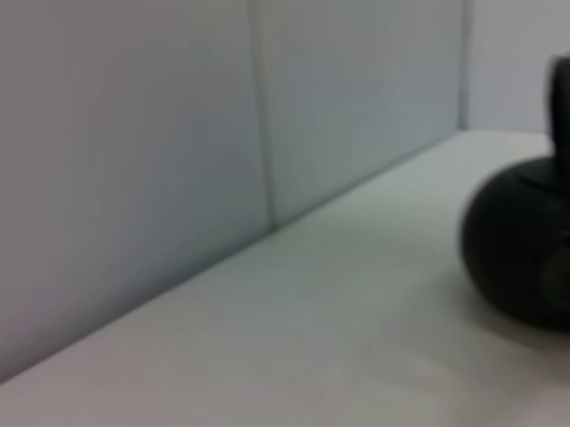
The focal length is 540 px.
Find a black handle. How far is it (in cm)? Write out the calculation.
Pixel: (561, 64)
Edge pixels: (559, 57), (559, 173)
Span in the image = 173 - 57 = 116 px
Actual span ≈ 6.3 cm
Distance = focal length · actual span / span in the image = 540 · 6.3 / 116 = 29.3 cm
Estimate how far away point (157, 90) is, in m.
0.390
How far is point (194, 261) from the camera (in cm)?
45.0
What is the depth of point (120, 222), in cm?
39.1
